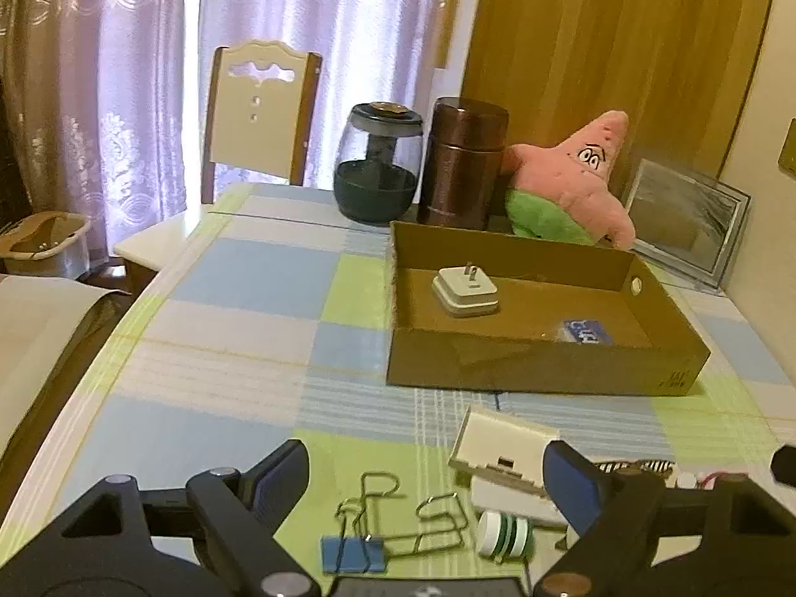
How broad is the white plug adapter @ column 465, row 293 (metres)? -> Probably around 0.068 metres.
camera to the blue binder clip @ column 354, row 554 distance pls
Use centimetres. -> Looks like 28.2 centimetres.
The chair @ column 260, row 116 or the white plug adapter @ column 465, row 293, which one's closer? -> The white plug adapter.
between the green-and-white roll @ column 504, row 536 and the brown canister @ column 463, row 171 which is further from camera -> The brown canister sits farther back.
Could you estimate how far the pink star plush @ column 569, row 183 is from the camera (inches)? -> Roughly 24.9 inches.
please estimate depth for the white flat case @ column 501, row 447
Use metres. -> I'd estimate 0.377 metres.
